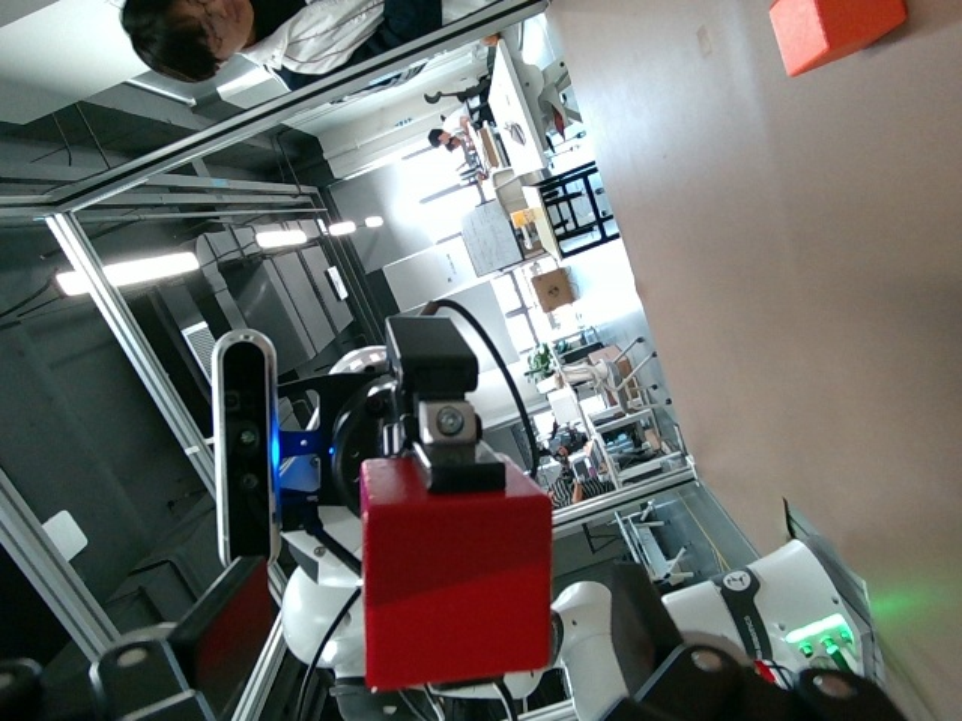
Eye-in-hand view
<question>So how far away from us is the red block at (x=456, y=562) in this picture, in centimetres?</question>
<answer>roughly 14.6 cm</answer>
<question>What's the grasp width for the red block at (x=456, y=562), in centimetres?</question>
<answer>roughly 4.6 cm</answer>
